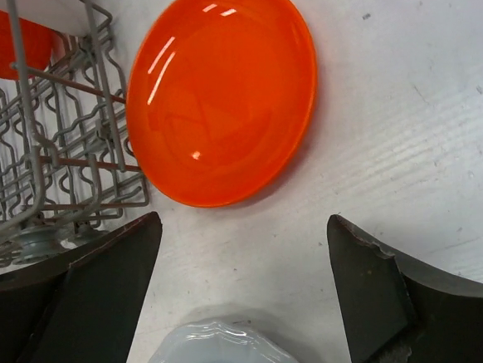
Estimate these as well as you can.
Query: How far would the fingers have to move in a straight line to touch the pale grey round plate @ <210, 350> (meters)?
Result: Approx. 0.110 m
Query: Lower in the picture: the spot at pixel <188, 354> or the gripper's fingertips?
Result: The spot at pixel <188, 354>
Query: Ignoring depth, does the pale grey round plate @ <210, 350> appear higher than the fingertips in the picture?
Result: No
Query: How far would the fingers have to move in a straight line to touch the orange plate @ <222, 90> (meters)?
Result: Approx. 0.113 m
